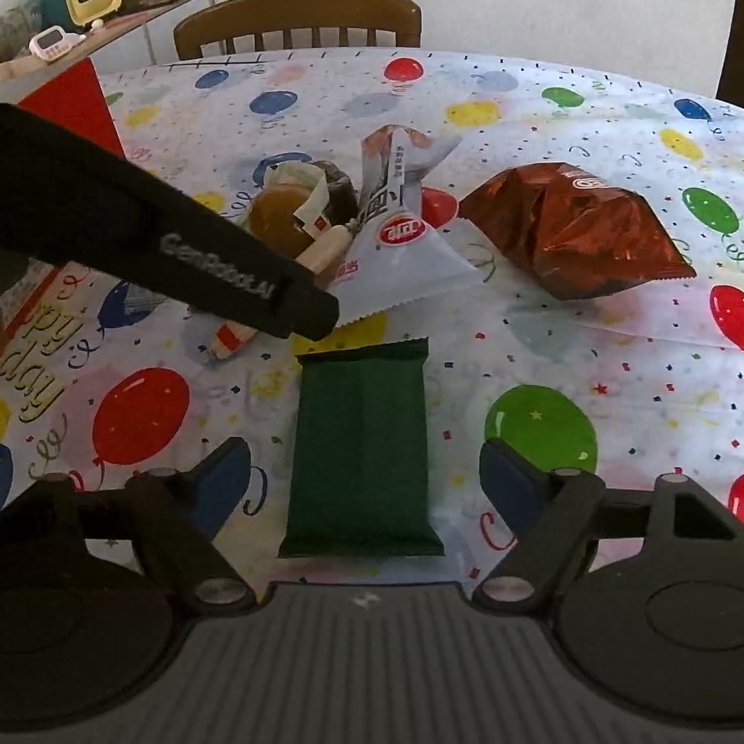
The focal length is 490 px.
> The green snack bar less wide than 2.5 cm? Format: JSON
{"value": false}
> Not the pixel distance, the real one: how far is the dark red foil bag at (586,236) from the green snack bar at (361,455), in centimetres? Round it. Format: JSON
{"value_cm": 12}
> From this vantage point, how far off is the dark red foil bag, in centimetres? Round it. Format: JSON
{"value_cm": 18}
